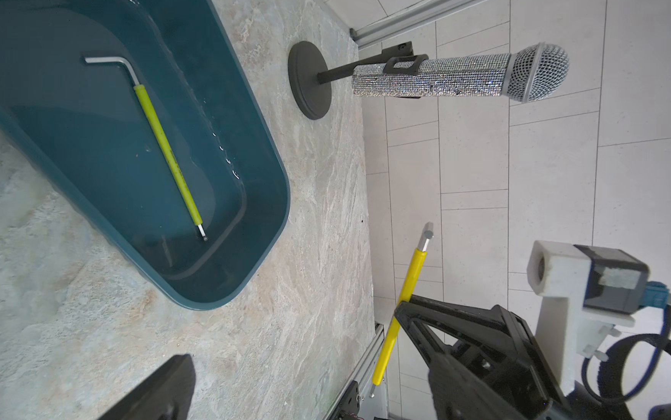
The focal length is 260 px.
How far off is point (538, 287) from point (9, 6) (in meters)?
0.38

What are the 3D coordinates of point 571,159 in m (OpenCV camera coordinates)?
(0.445, -0.088, 0.534)

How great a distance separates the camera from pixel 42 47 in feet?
0.51

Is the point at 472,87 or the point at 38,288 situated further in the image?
the point at 472,87

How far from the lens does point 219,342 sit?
27.1cm

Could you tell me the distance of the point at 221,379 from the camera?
0.27m

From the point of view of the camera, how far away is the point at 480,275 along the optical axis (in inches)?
24.76

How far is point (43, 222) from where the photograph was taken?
0.499 feet

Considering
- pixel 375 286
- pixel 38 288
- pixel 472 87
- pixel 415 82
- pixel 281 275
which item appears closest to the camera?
pixel 38 288

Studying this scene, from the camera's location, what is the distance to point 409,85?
12.96 inches

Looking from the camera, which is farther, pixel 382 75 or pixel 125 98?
pixel 382 75

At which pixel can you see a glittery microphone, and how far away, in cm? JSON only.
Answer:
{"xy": [433, 76], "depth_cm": 31.1}

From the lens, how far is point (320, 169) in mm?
465

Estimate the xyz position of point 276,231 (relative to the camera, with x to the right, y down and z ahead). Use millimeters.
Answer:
(-63, 22, 261)

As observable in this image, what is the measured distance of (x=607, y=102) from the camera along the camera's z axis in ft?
1.65

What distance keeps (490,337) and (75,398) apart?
30.4cm

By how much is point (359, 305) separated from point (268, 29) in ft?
1.76

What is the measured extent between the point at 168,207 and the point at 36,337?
116mm
